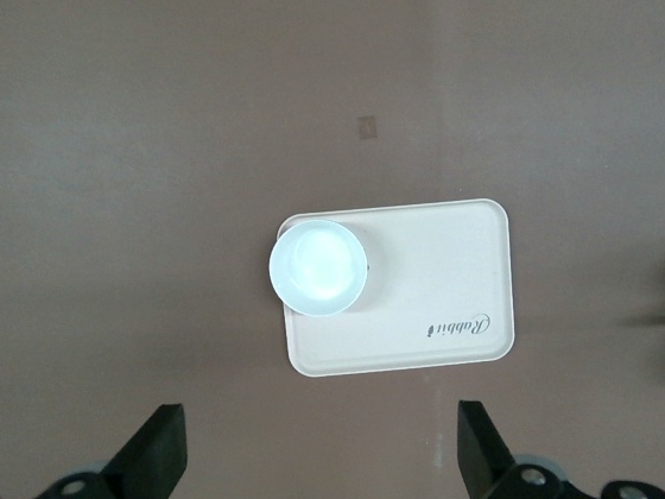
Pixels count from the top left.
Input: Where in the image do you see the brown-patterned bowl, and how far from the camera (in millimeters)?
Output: Not in the image.
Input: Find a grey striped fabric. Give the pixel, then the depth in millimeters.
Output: Grey striped fabric not found.
